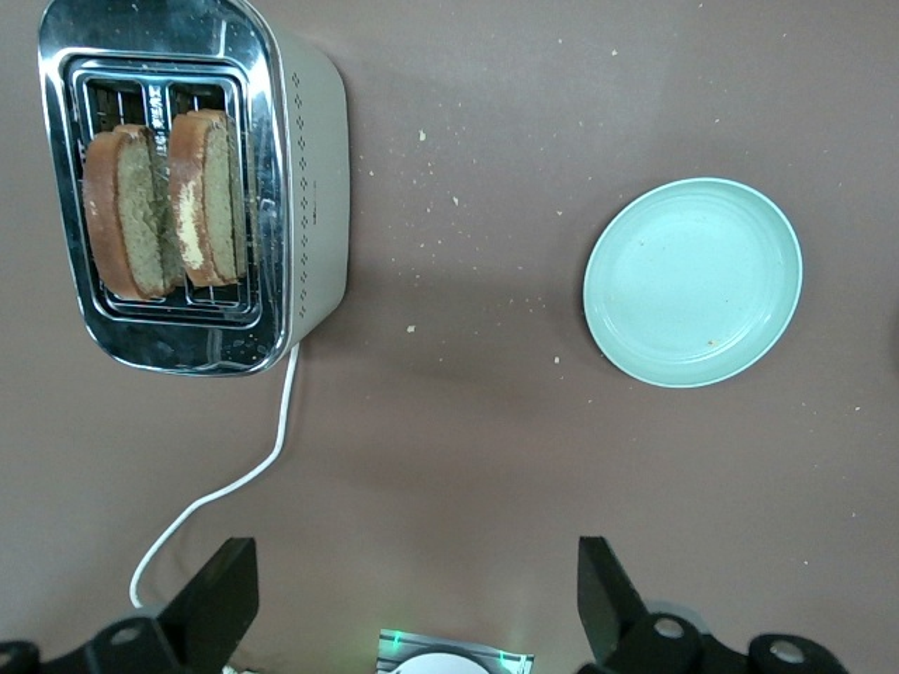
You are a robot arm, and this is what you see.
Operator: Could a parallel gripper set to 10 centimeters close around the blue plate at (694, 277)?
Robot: no
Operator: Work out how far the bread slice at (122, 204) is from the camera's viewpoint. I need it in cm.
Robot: about 31.0 centimeters
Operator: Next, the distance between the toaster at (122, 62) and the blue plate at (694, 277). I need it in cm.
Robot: about 48.1 centimeters
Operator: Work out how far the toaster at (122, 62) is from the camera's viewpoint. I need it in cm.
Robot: about 32.4 centimeters
